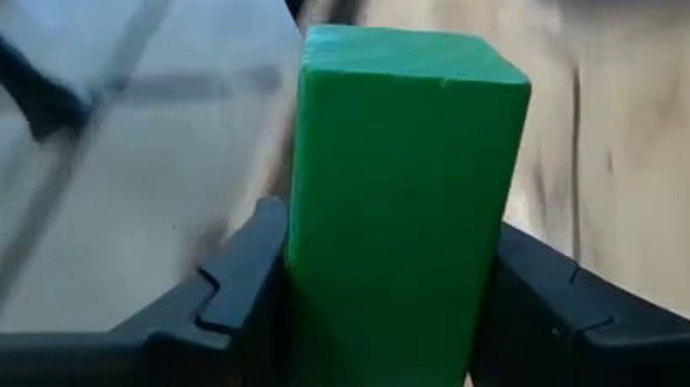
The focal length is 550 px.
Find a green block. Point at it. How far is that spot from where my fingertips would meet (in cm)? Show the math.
Where the fingertips would meet: pixel (365, 228), depth: about 11.0 cm
Green block: pixel (403, 221), depth: about 7.4 cm
Forward = object depth - fingertip depth = 7.4 - 11.0 = -3.6 cm
Right of the fingertips: about 0.2 cm
Down from the fingertips: about -0.7 cm
Distance = sqrt(forward^2 + right^2 + down^2) = sqrt((-3.6)^2 + 0.2^2 + (-0.7)^2) = 3.7 cm
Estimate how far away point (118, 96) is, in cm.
204.5
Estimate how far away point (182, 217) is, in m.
1.577
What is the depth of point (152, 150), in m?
1.798
